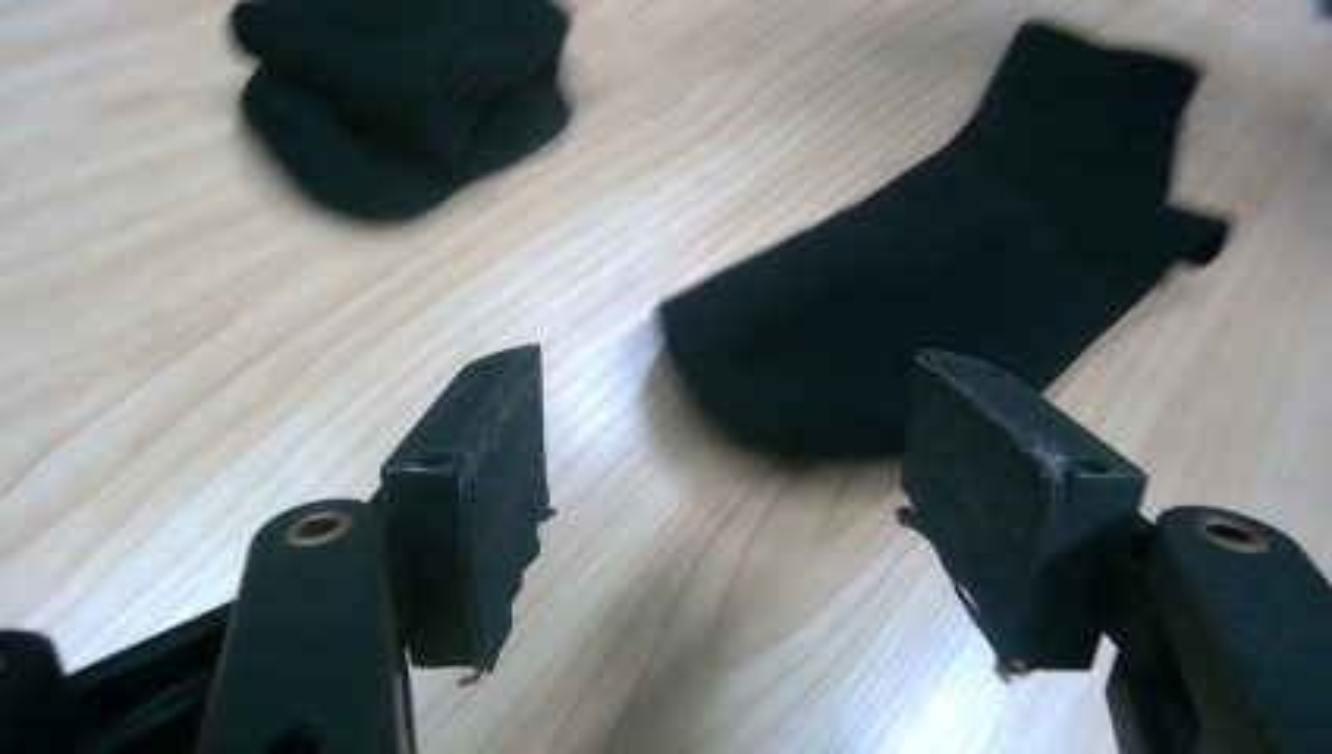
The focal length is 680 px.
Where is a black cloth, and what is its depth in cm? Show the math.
Position in the image: (400, 102)
Endpoints: (243, 109), (567, 109)
Apparent size = 567 - 243 = 324 px
True size ≈ 9.2 cm
Depth = focal length · true size / apparent size = 680 · 9.2 / 324 = 19.3 cm
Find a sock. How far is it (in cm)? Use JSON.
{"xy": [1000, 252], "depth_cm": 20.7}
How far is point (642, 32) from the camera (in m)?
0.26
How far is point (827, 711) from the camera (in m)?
0.13
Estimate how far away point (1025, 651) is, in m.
0.07
